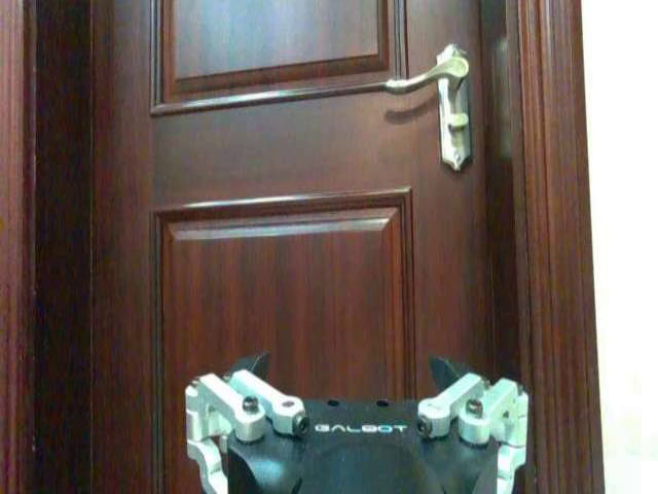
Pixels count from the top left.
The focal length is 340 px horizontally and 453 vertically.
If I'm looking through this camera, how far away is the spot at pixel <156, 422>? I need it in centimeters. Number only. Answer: 58.9
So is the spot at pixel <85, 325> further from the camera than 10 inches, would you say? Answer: Yes.
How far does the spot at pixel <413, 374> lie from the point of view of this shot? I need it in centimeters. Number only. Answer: 53.1
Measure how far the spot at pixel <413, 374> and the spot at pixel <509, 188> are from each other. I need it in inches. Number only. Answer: 9.8
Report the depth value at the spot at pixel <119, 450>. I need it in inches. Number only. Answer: 23.5
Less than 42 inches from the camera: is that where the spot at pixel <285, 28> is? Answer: Yes.
